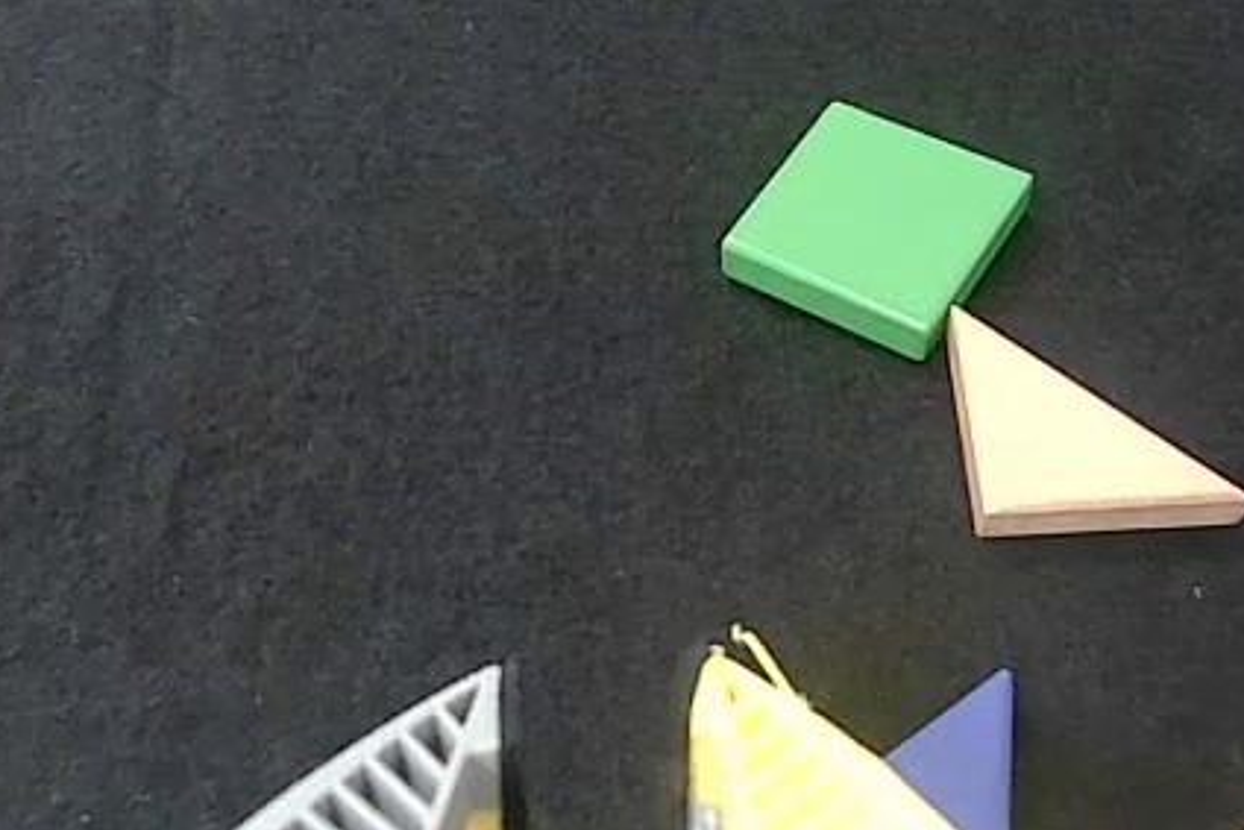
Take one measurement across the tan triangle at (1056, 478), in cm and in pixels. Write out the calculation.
Real size ≈ 2.2 cm
Edge pixels: (1021, 534), (1105, 403)
Apparent size = √((1105 − 1021)² + (534 − 403)²) = 156 px
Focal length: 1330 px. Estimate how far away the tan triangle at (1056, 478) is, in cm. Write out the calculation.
Depth = focal length × real size ÷ apparent size = 1330 × 2.2 ÷ 156 = 18.8 cm
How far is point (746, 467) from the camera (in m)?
0.192
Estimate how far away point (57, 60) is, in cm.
25.1
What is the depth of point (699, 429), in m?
0.196
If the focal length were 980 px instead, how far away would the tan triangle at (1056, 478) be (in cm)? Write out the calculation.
Depth = focal length × real size ÷ apparent size = 980 × 2.2 ÷ 156 = 13.8 cm
